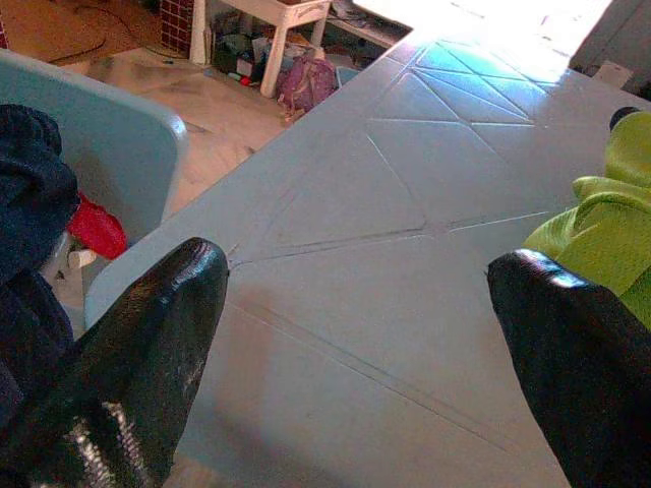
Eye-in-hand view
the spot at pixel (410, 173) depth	22 cm.
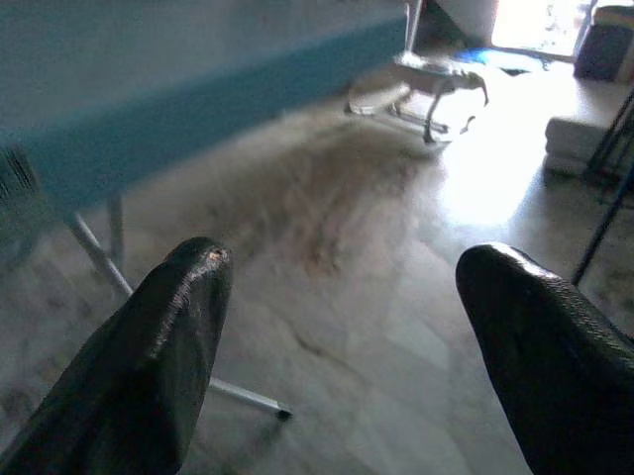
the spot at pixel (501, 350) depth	8 cm.
